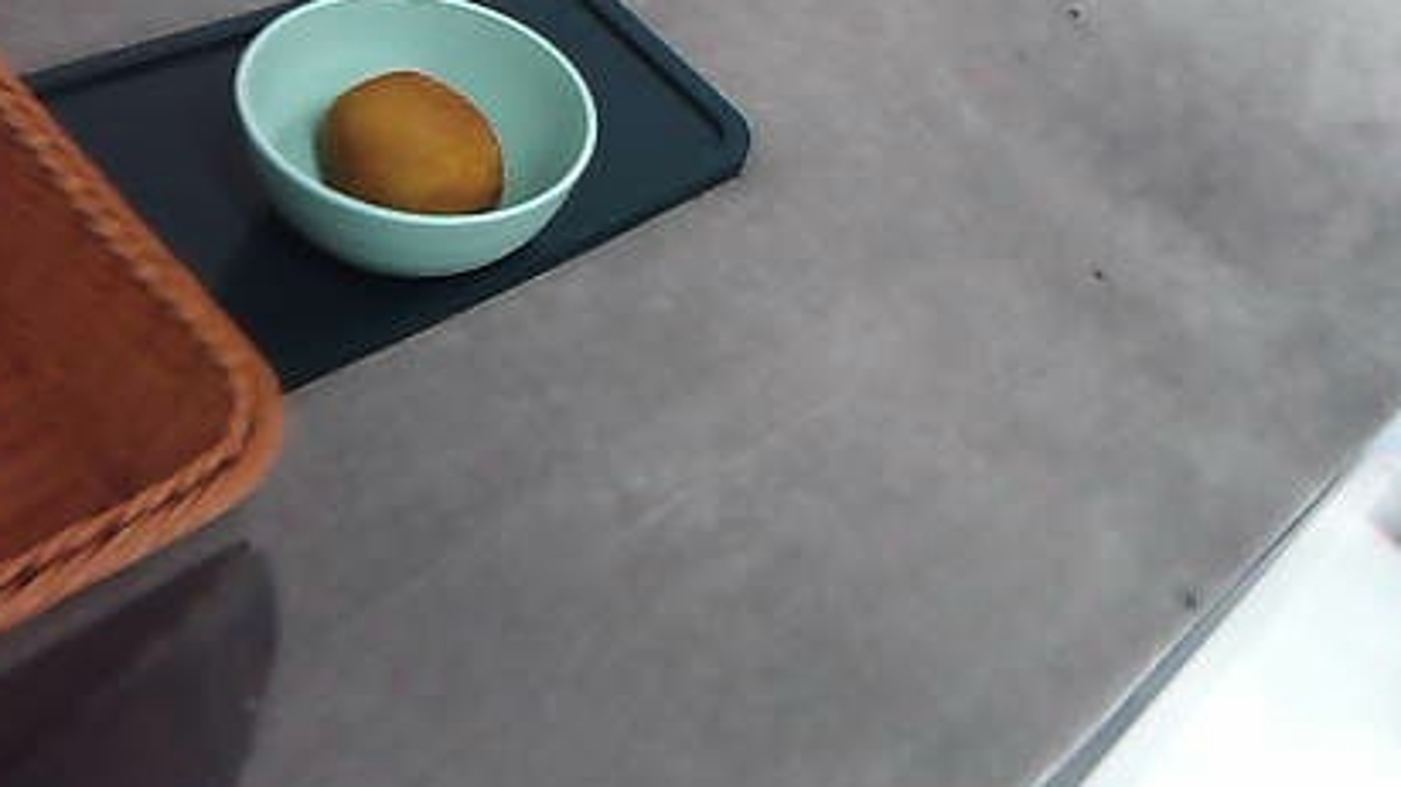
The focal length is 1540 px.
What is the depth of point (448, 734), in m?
0.445
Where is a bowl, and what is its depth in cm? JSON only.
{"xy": [332, 42], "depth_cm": 57.1}
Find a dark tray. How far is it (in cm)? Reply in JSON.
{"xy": [151, 110], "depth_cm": 57.5}
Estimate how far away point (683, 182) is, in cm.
63.3
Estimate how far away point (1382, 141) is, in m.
0.835
